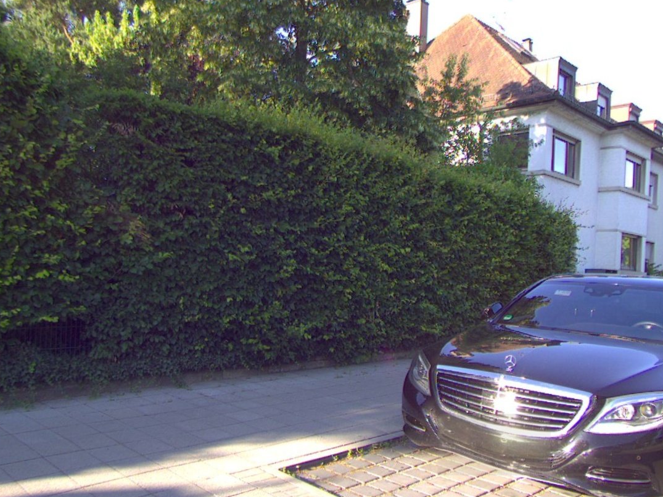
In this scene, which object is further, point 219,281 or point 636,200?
point 636,200

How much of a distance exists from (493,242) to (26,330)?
801 centimetres

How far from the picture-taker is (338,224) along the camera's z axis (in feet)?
25.8

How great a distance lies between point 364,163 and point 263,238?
183 centimetres

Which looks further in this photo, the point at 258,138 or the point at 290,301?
the point at 290,301

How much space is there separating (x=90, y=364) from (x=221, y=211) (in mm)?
2061

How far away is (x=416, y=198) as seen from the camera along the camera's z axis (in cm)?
906

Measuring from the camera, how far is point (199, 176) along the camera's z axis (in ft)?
20.6

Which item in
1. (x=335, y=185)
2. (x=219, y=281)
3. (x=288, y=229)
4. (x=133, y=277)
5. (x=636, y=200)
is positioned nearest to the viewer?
(x=133, y=277)

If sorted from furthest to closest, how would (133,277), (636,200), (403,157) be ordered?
(636,200), (403,157), (133,277)

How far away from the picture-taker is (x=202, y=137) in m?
6.39

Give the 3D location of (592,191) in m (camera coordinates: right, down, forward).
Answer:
(9.35, -1.96, 23.92)

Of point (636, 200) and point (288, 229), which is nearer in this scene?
point (288, 229)

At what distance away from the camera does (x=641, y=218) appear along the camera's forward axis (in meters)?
25.9

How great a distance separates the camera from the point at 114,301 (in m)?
5.82

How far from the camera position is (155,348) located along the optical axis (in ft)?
20.4

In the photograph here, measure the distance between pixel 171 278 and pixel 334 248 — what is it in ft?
7.96

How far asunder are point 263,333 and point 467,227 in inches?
178

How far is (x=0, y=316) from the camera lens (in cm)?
487

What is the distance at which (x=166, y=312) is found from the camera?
6257 mm

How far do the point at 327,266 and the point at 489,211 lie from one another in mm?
4312

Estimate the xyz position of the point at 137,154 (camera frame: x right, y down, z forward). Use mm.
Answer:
(-1897, -885, 5811)

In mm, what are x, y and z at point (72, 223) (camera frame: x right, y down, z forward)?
(-2382, -226, 5387)
